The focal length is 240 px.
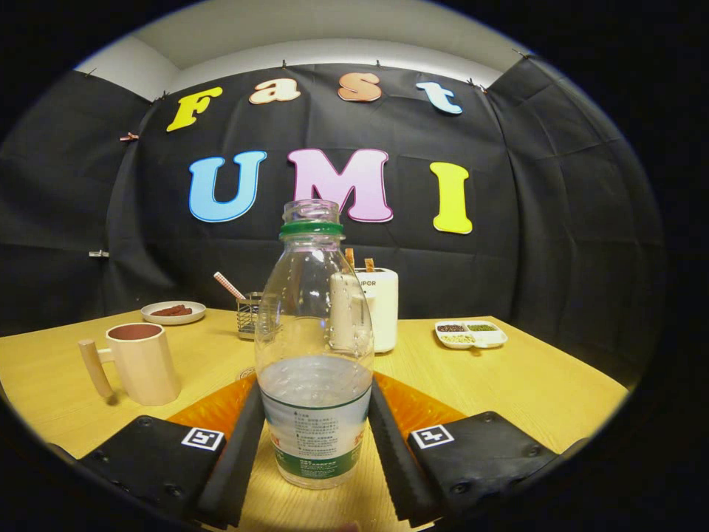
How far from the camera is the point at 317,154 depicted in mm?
757

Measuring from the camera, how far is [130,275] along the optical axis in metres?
0.740

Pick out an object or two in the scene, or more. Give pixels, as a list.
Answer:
- table (539, 384)

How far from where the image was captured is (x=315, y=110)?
76.6 cm

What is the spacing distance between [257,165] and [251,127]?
23.9 centimetres

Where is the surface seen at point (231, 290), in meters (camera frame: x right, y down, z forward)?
(-0.243, 0.056, 0.435)

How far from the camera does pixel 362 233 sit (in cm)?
75.1

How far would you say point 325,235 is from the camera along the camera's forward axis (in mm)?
112

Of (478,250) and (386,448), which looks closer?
(386,448)

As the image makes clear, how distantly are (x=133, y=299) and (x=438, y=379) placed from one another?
1242 mm

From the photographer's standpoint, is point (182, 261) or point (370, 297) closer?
point (370, 297)

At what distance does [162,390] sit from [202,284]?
67.7 centimetres

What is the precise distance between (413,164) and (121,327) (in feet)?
2.977

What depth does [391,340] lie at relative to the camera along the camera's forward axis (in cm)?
40.6

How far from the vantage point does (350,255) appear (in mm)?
486

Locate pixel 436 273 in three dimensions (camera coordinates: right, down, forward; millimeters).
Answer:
(266, 24, 754)

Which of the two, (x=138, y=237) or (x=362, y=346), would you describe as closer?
(x=362, y=346)

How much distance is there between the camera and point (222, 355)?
35.1cm
